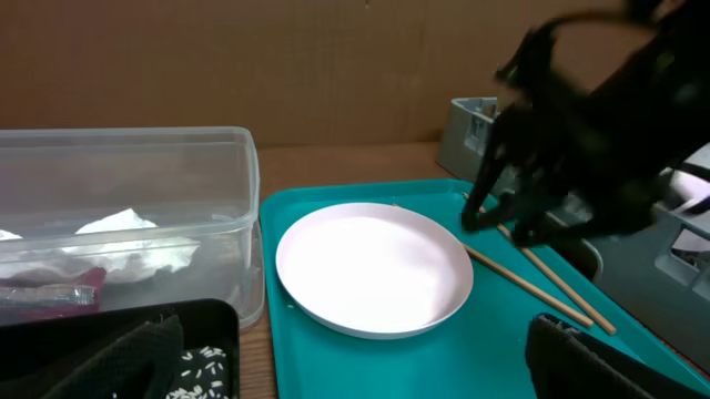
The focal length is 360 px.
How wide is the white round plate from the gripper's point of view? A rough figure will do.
182 millimeters or so.

